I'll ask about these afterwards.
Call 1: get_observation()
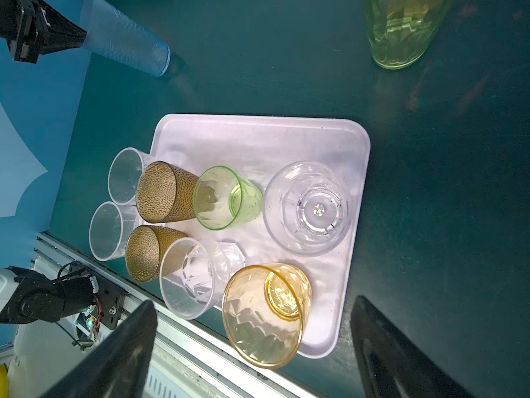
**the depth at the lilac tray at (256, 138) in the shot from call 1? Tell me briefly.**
Approximately 0.341 m.

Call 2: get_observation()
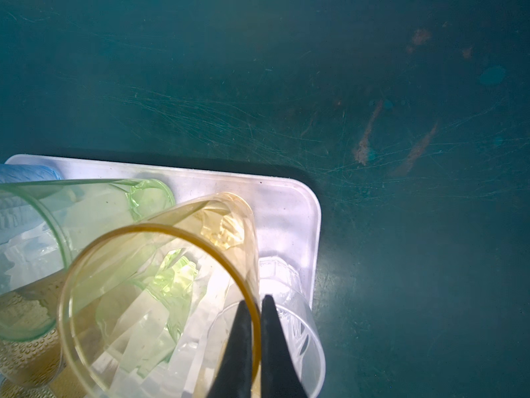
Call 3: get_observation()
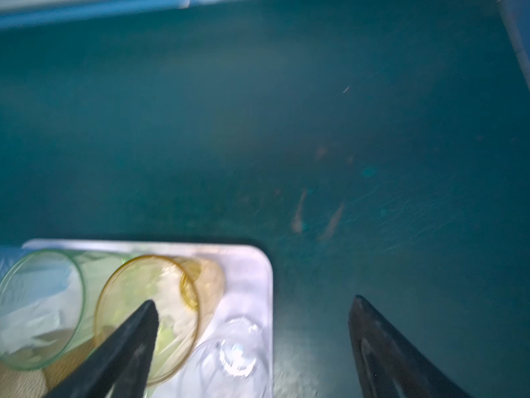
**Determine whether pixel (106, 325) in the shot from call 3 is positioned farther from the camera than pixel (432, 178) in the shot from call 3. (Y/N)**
N.

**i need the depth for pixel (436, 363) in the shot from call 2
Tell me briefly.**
Estimated at 0.250 m.

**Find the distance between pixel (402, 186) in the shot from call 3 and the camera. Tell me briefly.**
Roughly 0.314 m.

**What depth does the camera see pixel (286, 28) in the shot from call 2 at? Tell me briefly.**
It's about 0.209 m away.

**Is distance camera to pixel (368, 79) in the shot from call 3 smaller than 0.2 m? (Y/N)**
N.

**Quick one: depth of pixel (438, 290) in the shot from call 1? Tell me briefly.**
The depth is 0.243 m.

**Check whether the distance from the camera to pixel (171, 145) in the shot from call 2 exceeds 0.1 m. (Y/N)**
Y.

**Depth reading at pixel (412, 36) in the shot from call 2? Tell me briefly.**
0.203 m from the camera.

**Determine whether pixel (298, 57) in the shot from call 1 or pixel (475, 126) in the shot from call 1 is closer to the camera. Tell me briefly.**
Pixel (475, 126) in the shot from call 1 sits closer.

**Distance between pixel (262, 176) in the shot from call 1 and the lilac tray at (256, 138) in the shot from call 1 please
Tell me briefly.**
It's about 0.057 m.

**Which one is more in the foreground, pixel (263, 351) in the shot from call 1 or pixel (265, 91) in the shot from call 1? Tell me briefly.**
I'd say pixel (263, 351) in the shot from call 1.

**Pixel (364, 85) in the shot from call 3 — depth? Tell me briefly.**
Close to 0.343 m.

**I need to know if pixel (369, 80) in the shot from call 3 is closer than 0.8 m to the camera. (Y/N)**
Y.

